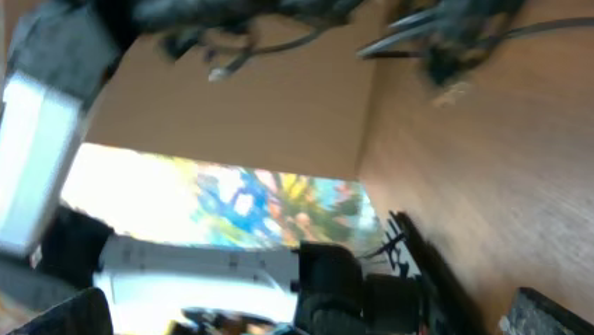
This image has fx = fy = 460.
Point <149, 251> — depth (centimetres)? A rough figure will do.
46 cm

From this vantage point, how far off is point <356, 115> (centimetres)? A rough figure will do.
101 cm

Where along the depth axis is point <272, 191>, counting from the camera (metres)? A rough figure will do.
2.75 m

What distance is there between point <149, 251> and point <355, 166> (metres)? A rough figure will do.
0.65 m

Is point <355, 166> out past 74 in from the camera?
nope

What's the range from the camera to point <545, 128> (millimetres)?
361 mm

